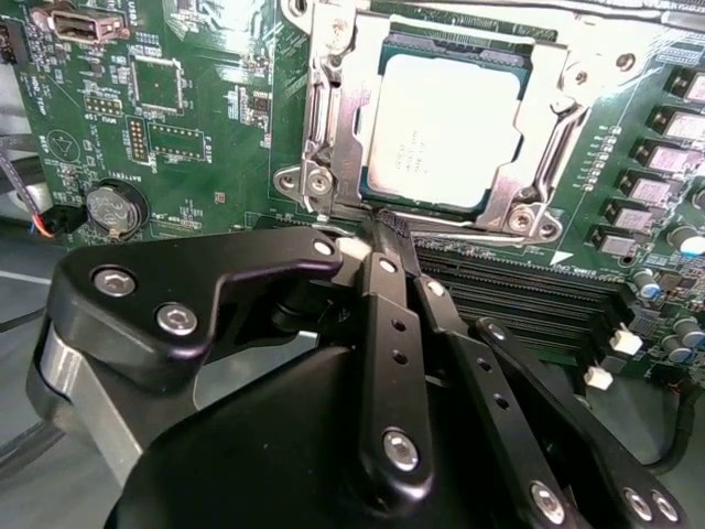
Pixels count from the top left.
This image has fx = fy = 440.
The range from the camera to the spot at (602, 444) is 0.09 m.
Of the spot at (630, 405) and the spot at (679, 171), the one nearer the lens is the spot at (679, 171).
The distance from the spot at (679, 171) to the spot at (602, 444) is 0.10 m.
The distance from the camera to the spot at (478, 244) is 0.16 m.
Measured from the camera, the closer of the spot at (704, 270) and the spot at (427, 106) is the spot at (427, 106).
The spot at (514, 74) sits 0.12 m from the camera.
